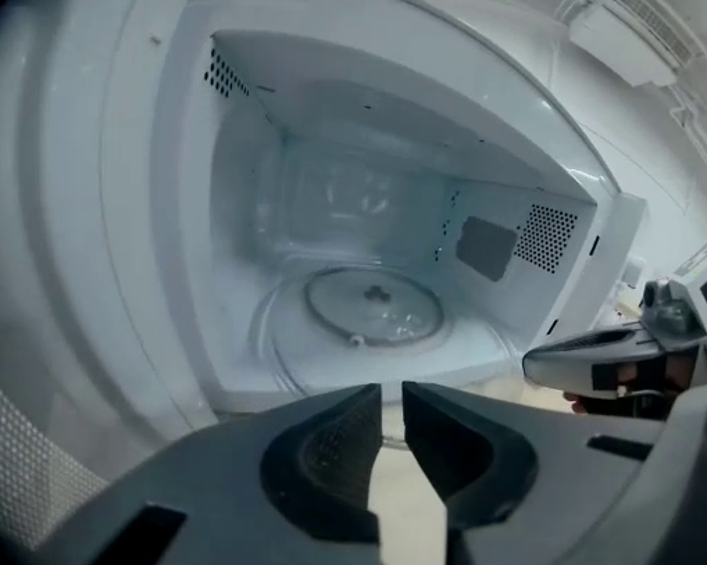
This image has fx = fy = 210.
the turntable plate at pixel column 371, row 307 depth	23.6 cm
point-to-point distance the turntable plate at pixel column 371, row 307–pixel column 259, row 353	12.7 cm
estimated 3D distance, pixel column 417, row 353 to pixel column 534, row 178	21.0 cm
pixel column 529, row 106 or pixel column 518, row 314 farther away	pixel column 518, row 314
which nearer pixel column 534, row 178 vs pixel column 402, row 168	pixel column 534, row 178
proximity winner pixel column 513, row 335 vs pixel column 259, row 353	pixel column 259, row 353
